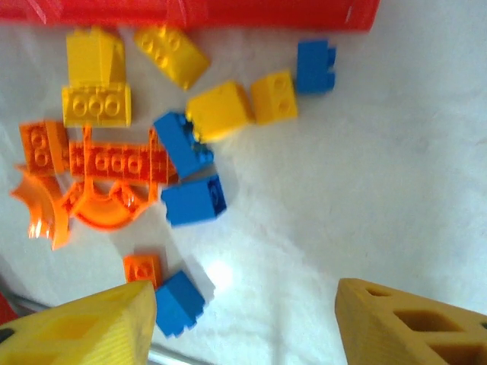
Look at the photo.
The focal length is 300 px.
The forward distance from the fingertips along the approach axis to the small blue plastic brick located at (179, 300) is 4 inches.
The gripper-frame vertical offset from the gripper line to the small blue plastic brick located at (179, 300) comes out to 5 inches down.
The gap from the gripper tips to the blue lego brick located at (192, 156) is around 6 inches.
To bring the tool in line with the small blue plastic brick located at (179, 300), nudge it left.
